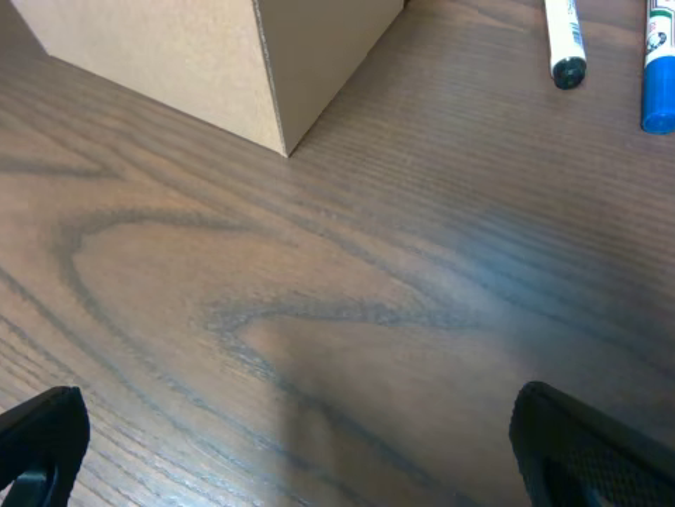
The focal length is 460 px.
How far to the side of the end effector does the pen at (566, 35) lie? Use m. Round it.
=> right 0.14
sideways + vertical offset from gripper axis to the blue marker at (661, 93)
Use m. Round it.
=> right 0.17; up 0.05
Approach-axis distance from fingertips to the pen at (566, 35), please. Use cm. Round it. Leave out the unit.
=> 19
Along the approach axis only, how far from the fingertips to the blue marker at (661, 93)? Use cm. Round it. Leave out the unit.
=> 16
